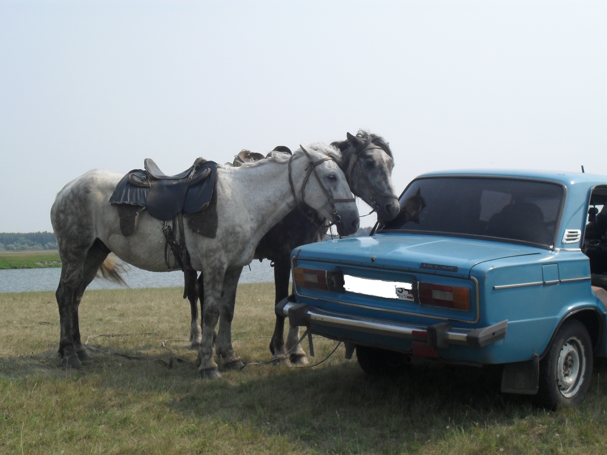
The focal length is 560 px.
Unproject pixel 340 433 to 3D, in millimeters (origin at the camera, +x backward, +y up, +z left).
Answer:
(-3762, -1379, -245)

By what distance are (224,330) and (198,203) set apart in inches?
57.3

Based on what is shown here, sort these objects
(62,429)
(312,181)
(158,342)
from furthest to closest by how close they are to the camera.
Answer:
1. (158,342)
2. (312,181)
3. (62,429)

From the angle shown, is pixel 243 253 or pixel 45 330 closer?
pixel 243 253

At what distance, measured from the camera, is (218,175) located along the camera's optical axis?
585 cm

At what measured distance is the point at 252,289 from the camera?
1530 cm

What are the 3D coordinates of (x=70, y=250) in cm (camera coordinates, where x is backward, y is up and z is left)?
(-617, -26, 256)

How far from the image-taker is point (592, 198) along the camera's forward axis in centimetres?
566

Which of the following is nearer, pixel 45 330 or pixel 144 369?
pixel 144 369

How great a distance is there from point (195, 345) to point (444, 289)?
4381mm

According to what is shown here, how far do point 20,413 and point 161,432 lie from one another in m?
1.21

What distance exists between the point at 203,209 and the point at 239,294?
27.8 ft

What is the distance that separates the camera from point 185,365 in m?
6.04

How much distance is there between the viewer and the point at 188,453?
3.45 metres

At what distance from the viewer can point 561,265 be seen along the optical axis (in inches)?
153

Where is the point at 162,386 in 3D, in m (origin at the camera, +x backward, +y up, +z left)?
(-4.97, -1.41, 1.25)

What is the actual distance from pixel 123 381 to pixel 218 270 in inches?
52.6

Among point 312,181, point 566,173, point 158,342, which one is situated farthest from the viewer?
point 158,342

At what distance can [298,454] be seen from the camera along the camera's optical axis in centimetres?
346

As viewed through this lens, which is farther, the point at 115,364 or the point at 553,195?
the point at 115,364

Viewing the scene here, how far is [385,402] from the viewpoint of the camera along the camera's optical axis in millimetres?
4406

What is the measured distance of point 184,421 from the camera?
13.1 ft

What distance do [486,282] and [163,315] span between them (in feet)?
25.2
